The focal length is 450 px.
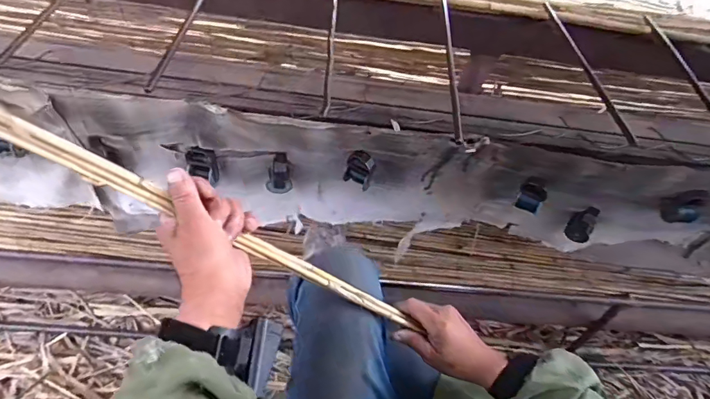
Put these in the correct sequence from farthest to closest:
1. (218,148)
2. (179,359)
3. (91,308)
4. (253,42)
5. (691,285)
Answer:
(691,285), (91,308), (253,42), (218,148), (179,359)

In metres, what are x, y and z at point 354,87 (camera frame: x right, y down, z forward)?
(-0.001, -0.171, 0.694)

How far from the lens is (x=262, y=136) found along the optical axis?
30.11 inches

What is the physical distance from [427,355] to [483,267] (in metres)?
0.810

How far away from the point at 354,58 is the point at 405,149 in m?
0.241

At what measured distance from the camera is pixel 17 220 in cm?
115.4

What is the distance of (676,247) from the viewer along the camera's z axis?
1.133 m

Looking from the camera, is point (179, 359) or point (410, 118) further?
point (410, 118)

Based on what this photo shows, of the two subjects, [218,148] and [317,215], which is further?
[317,215]

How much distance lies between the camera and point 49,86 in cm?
68.6

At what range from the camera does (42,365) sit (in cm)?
107.3

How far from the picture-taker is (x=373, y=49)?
870mm

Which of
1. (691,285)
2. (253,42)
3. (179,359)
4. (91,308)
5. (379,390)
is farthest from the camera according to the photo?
(691,285)

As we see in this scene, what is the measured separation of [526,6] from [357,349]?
1.800 feet

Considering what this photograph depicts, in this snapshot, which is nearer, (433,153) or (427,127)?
(427,127)

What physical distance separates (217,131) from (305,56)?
25.0 cm

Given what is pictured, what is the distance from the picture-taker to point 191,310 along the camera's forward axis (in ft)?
1.148

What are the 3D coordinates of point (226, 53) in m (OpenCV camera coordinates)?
(-0.251, -0.286, 0.890)

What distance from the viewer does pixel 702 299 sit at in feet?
4.486

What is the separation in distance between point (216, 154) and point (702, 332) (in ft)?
5.283

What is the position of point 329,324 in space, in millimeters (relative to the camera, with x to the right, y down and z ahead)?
(-27, 136, 491)

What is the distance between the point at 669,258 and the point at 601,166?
0.574 meters

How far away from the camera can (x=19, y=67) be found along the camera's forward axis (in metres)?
0.664
